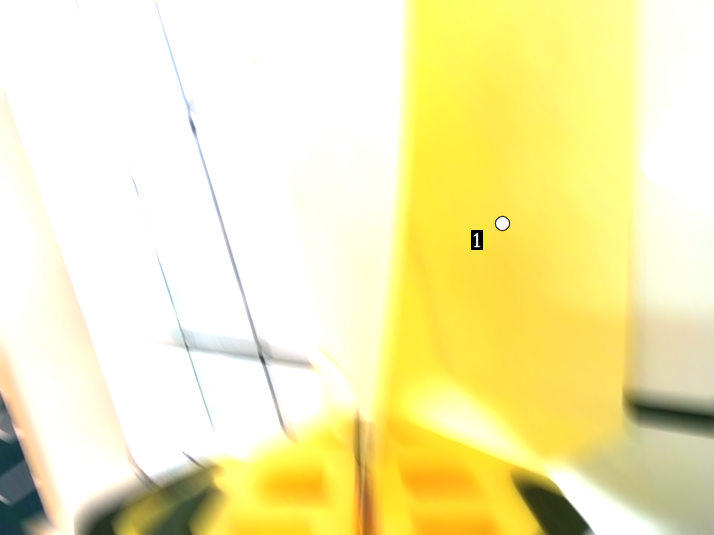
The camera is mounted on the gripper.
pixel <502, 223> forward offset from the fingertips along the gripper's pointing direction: 1 cm
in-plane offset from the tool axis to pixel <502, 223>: 3 cm right, 4 cm up
